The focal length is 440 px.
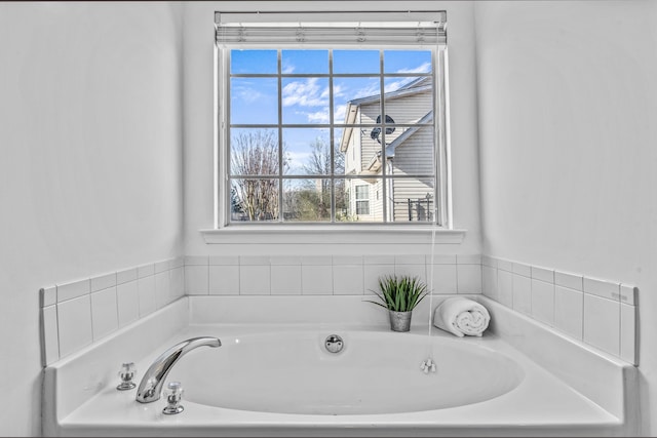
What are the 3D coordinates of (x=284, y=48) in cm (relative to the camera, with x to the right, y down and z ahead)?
(-22, -88, 224)

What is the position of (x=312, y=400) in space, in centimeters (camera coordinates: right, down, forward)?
(-7, 76, 181)

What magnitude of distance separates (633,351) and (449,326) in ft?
2.77

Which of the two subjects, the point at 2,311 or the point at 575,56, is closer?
the point at 2,311

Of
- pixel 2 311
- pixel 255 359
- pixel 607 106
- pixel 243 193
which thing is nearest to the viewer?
pixel 2 311

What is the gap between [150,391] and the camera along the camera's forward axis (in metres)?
1.18

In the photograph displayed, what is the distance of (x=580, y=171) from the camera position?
129 cm

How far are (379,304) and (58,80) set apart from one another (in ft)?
4.84

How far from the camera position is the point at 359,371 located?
6.06 feet

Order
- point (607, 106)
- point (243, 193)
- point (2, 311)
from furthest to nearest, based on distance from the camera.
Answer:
point (243, 193) > point (607, 106) > point (2, 311)

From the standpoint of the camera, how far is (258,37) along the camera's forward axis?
2156 mm

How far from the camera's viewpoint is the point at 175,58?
2.03 meters

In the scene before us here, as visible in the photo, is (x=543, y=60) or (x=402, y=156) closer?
(x=543, y=60)

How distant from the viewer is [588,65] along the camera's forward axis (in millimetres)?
1244

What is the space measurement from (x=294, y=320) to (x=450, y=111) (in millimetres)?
1261

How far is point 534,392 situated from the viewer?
1.25 m

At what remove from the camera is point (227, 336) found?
73.4 inches

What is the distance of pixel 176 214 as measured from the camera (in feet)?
6.60

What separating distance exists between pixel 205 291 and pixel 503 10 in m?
1.82

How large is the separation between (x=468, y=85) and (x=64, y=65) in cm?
170

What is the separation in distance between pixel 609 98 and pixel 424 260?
3.56 ft

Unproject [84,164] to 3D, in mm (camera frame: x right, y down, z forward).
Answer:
(-723, -161, 1292)

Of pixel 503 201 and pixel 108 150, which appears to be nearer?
pixel 108 150
